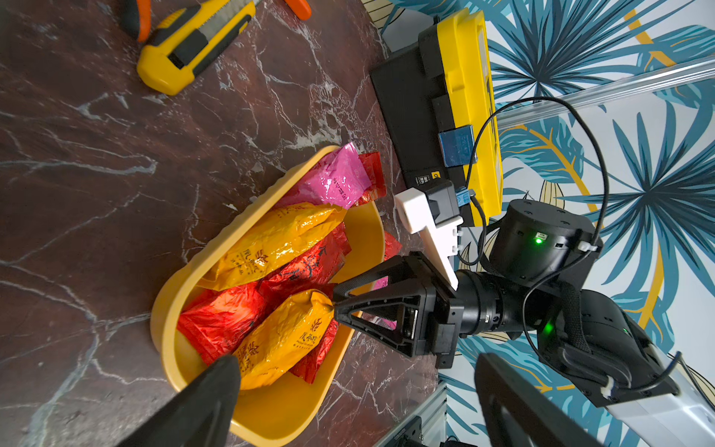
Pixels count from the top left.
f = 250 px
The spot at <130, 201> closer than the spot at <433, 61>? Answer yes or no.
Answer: yes
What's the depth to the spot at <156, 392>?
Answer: 183 millimeters
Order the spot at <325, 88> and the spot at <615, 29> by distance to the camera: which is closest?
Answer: the spot at <325, 88>
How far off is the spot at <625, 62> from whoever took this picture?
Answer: 575 millimeters
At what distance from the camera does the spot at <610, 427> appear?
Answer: 529 millimeters
